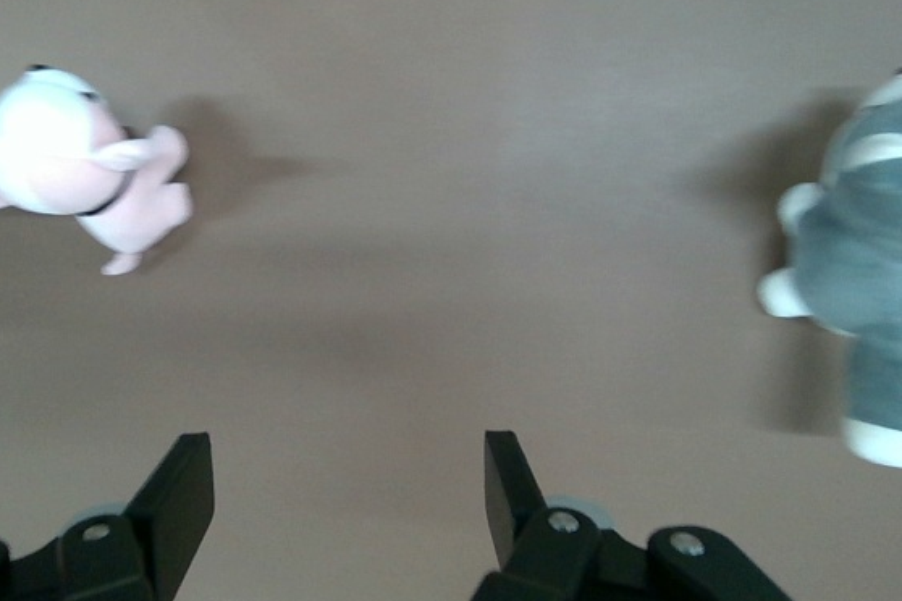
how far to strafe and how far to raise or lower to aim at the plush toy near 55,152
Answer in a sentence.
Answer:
Correction is 232 millimetres left and 80 millimetres up.
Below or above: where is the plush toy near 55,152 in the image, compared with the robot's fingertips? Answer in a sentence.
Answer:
In the image, the plush toy near 55,152 is above the robot's fingertips.
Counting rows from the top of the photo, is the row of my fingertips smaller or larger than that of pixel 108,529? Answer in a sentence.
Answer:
The row number is smaller for the fingertips.
